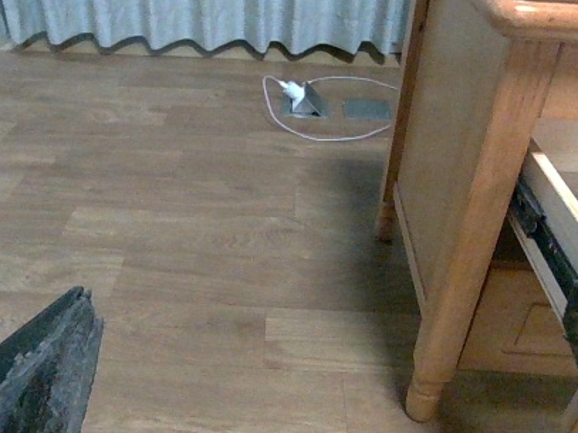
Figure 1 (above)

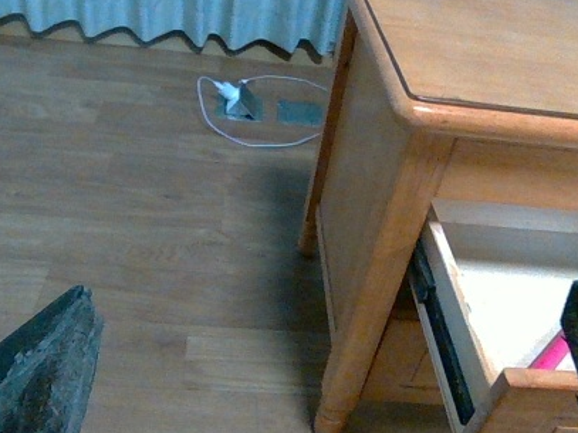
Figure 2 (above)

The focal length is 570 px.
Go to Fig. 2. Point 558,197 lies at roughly 49.5cm from the camera.
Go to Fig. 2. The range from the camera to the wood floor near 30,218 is 102.3cm.
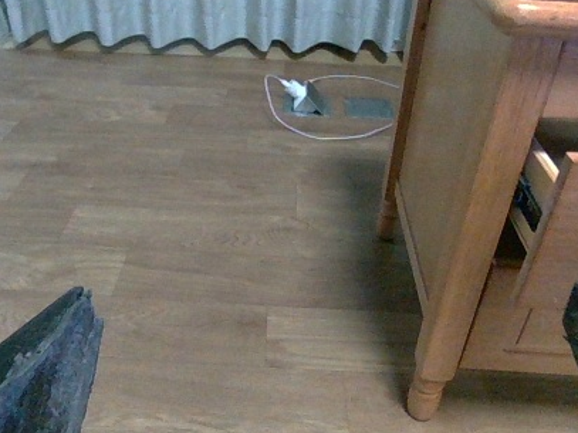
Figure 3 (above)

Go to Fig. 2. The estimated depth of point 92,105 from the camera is 136.3cm.
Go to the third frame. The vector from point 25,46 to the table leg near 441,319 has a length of 162.5cm.
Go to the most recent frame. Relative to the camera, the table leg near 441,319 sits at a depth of 59.7cm.
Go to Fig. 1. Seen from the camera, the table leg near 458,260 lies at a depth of 54.0cm.
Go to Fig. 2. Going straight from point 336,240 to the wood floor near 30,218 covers 59.6cm.
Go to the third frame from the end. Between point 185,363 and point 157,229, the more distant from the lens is point 157,229.
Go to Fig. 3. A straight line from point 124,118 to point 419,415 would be 98.3cm long.
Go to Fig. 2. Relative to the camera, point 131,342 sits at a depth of 84.4cm.
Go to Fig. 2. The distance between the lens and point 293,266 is 102.6cm.
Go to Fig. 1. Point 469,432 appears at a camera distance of 70.3cm.
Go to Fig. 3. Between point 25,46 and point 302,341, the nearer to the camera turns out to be point 302,341.
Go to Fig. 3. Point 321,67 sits 168.9cm from the camera.
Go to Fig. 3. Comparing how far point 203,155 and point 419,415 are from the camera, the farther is point 203,155.
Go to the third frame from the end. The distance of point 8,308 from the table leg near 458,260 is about 65.8cm.
